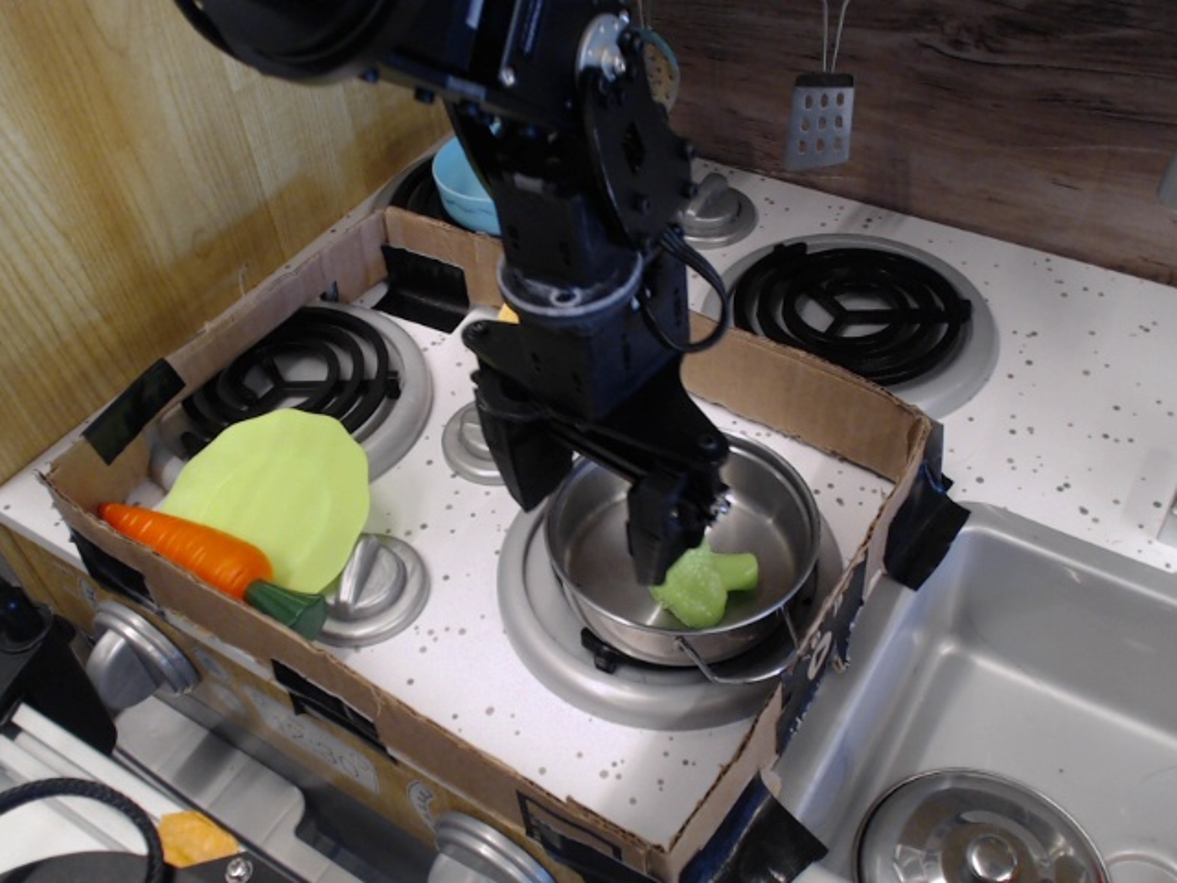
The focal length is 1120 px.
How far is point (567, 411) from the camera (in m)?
0.33
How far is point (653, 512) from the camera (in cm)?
32.7
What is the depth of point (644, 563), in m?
0.35
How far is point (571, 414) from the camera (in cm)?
33.0
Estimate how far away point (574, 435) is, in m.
0.35
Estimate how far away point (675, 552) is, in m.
0.37
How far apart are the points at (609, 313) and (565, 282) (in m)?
0.01
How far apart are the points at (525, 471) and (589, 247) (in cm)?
11.6
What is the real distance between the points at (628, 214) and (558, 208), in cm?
1.7
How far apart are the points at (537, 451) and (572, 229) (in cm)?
11.8
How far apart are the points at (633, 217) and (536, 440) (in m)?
0.12
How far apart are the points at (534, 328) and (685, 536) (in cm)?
9.3
